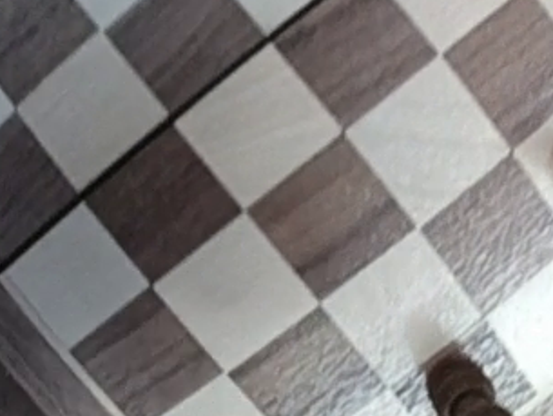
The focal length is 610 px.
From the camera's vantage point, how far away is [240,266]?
0.151 metres

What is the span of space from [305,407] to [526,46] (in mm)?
108

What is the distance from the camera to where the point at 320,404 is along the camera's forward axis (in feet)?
0.508

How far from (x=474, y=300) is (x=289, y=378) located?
5.1cm

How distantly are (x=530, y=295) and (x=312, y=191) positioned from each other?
6.4cm

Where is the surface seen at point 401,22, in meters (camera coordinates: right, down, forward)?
(0.031, -0.044, 0.142)

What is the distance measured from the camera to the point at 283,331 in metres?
0.153

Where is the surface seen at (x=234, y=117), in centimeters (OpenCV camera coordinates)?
(-1.0, -2.2, 14.6)

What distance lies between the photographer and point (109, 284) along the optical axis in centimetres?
15.2

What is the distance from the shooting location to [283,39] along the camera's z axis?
14.3cm

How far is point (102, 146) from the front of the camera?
0.148 m

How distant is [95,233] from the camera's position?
0.494 feet

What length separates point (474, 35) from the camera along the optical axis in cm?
14.1

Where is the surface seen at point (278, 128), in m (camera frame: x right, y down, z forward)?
(0.000, -0.019, 0.146)

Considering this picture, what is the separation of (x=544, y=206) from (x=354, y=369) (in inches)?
2.53

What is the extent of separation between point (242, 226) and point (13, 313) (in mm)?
68

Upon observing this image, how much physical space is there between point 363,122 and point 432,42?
0.086 feet

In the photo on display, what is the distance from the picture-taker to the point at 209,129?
0.146 meters
